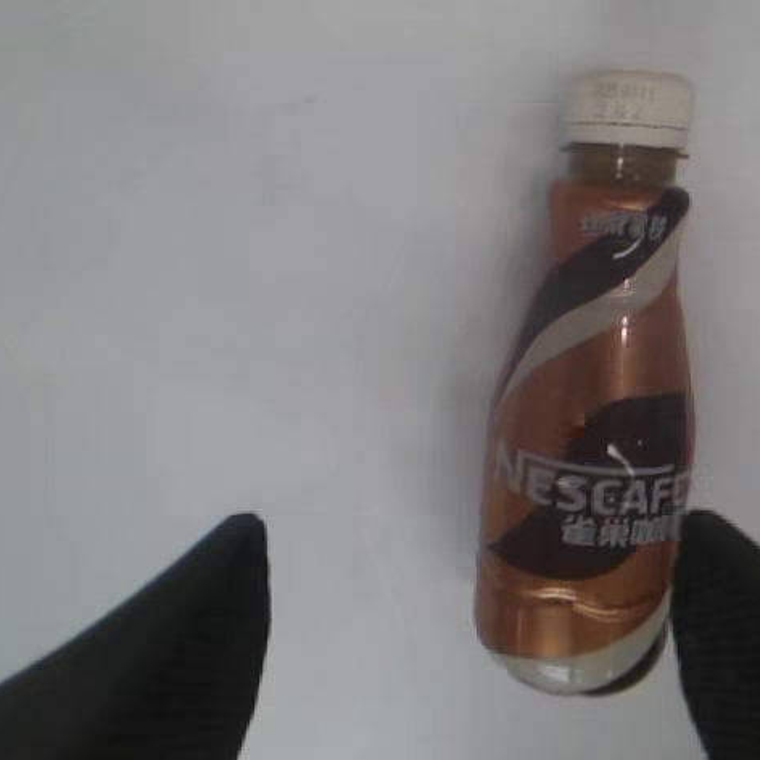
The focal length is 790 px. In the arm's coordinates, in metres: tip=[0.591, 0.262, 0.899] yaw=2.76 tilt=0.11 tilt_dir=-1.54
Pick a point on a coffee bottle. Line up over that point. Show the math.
Coffee bottle: at (590, 443)
Going straight down, the gripper lands at: (484, 347)
Error right in the picture ≈ 0.028 m
Error up in the picture ≈ -0.011 m
Picture right, in the arm's axes = (cos(yaw), sin(yaw)) = (cos(2.76), sin(2.76)) = (-0.928, 0.372)
Picture up, in the arm's axes = (-sin(yaw), cos(yaw)) = (-0.372, -0.928)
Move = error right * picture right + error up * picture up = 0.028 * (-0.928, 0.372) + (-0.011) * (-0.372, -0.928) = (-0.022, 0.021) m
New position = tip + move = (0.591, 0.262) + (-0.022, 0.021) = (0.569, 0.283) m
Distance to move = sqrt((-0.022)^2 + 0.021^2) = 0.030 m
Lined up to begin with (within 0.02 m)? 0.030 >= 0.02, so no
